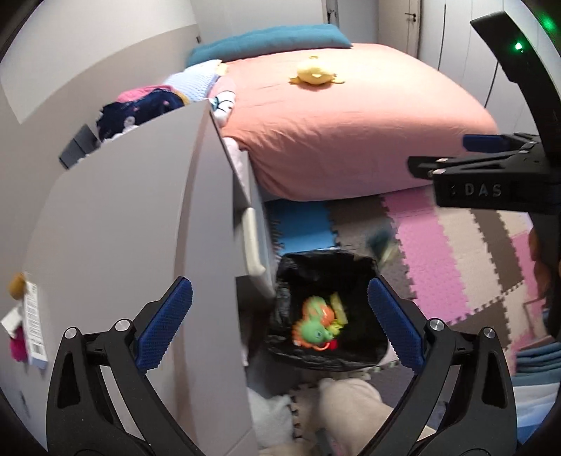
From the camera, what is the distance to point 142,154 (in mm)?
258

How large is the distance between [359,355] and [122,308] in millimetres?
656

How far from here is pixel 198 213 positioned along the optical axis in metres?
0.226

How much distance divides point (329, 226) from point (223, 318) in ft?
2.742

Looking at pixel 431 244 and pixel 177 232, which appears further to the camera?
pixel 431 244

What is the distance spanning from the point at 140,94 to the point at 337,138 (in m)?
0.715

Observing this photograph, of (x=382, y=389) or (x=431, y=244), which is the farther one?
(x=431, y=244)

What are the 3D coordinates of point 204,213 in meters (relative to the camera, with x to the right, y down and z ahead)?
(-0.092, -0.012, 0.244)

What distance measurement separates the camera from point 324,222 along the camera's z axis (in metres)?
1.027

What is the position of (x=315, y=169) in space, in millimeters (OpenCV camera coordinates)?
(134, -214, 837)

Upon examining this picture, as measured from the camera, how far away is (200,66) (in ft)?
3.826

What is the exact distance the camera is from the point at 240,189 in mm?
512

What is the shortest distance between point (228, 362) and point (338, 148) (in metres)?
0.771

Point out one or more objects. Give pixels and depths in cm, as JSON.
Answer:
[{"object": "black trash bag", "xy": [351, 354], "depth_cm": 56.9}]

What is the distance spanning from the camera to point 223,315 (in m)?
0.237

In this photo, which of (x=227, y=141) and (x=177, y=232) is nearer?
(x=177, y=232)

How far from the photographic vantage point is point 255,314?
792 mm

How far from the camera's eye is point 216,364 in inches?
6.96
